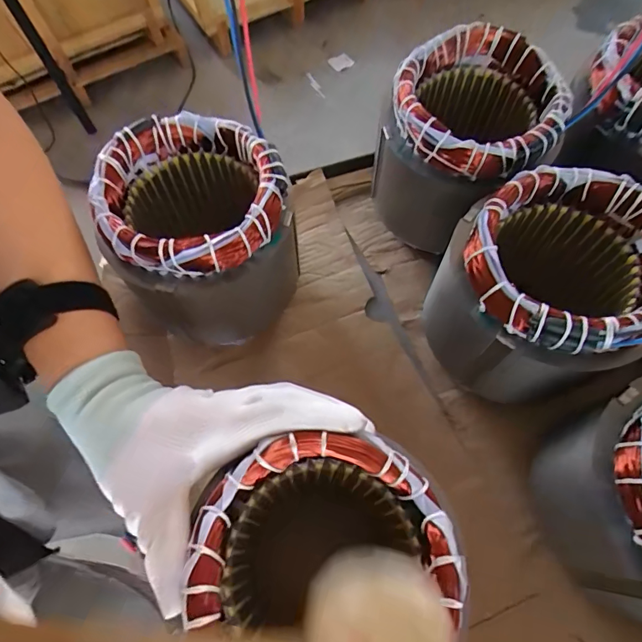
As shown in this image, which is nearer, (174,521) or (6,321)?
(174,521)

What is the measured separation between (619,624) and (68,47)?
7.042ft

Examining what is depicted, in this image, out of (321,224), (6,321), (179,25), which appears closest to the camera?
(6,321)

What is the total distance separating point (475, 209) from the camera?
13.15 inches

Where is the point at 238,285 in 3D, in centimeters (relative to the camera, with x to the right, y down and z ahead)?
(-6.4, -2.8, 33.4)

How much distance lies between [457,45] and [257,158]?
219mm

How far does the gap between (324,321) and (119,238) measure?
218 mm

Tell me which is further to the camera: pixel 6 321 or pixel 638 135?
pixel 638 135

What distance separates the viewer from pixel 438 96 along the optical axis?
42.1 centimetres

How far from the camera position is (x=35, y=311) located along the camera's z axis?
0.266 metres

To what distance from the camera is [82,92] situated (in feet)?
5.521

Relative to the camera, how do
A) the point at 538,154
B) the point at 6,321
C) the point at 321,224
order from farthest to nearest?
the point at 321,224 > the point at 538,154 > the point at 6,321

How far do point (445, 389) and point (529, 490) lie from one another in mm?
109

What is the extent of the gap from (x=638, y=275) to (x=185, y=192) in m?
0.369

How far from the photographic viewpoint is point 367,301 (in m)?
0.453

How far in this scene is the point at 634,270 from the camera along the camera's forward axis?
0.313 meters

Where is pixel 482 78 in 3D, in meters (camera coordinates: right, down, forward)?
(0.149, -0.223, 0.392)

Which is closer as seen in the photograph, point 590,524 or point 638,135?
point 590,524

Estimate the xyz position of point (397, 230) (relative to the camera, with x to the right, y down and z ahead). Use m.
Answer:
(0.083, -0.099, 0.466)

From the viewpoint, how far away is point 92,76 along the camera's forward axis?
1.667 m

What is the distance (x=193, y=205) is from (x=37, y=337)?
0.181 metres

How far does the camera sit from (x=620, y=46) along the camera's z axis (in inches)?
14.55

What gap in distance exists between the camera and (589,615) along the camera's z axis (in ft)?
1.073
